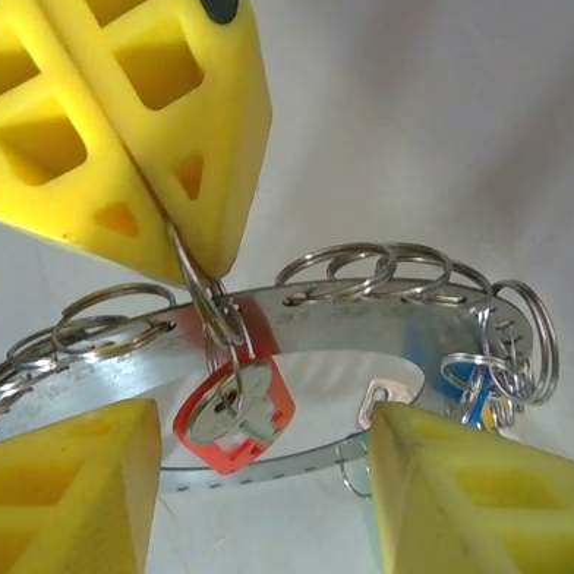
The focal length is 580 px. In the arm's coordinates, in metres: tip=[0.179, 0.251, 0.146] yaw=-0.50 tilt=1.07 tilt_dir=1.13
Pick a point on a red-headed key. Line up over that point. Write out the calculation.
Red-headed key: pixel (233, 418)
Where the gripper would land: (302, 531)
Offset right in the picture: about -0.010 m
Offset up in the picture: about 0.009 m
Picture right, in the arm's axes = (cos(yaw), sin(yaw)) = (cos(-0.50), sin(-0.50)) = (0.878, -0.479)
Picture up, in the arm's axes = (-sin(yaw), cos(yaw)) = (0.479, 0.878)
Move = offset right * picture right + offset up * picture up = -0.010 * (0.878, -0.479) + 0.009 * (0.479, 0.878) = (-0.004, 0.013) m
New position = tip + move = (0.179, 0.251) + (-0.004, 0.013) = (0.175, 0.264) m
Distance to move = sqrt((-0.004)^2 + 0.013^2) = 0.014 m
Lined up to begin with (within 0.02 m)? 0.014 < 0.02, so yes
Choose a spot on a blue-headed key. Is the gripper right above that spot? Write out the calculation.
Blue-headed key: pixel (472, 379)
Where the gripper would land: (302, 531)
Offset right in the picture: about 0.044 m
Offset up in the picture: about 0.020 m
Picture right, in the arm's axes = (cos(yaw), sin(yaw)) = (cos(-0.50), sin(-0.50)) = (0.878, -0.479)
Picture up, in the arm's axes = (-sin(yaw), cos(yaw)) = (0.479, 0.878)
Move = offset right * picture right + offset up * picture up = 0.044 * (0.878, -0.479) + 0.020 * (0.479, 0.878) = (0.048, -0.004) m
New position = tip + move = (0.179, 0.251) + (0.048, -0.004) = (0.227, 0.247) m
Distance to move = sqrt(0.048^2 + (-0.004)^2) = 0.048 m
Lined up (within 0.02 m)? 0.048 >= 0.02, so no
